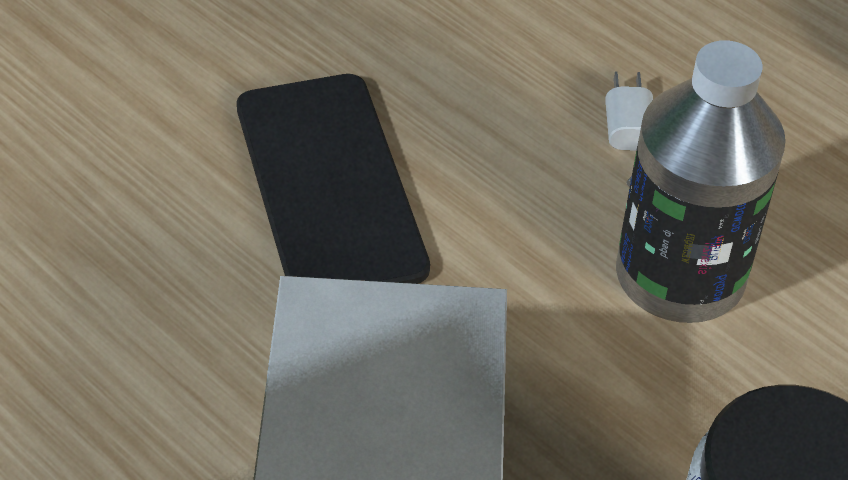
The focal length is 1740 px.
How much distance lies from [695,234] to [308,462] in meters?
0.228

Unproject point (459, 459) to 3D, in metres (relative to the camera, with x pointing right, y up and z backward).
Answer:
(0.015, -0.091, -0.719)

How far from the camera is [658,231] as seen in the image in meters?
0.836

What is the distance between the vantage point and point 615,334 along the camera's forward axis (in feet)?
2.861

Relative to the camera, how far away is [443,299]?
773 mm

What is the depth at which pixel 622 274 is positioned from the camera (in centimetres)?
88.6

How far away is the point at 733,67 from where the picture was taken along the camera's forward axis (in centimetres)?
78.4

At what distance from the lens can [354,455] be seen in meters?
0.719

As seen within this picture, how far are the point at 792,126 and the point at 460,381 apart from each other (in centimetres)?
31.9

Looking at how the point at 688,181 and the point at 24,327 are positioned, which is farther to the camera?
the point at 24,327

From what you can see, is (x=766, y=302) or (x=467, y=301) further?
(x=766, y=302)

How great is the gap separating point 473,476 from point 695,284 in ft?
0.640

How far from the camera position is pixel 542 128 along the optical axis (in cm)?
96.2

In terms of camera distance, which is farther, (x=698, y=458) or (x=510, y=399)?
(x=510, y=399)

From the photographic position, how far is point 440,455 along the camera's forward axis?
720 mm

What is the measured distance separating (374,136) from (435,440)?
0.856 ft

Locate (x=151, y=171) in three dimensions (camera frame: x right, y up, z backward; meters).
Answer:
(-0.146, 0.037, -0.932)
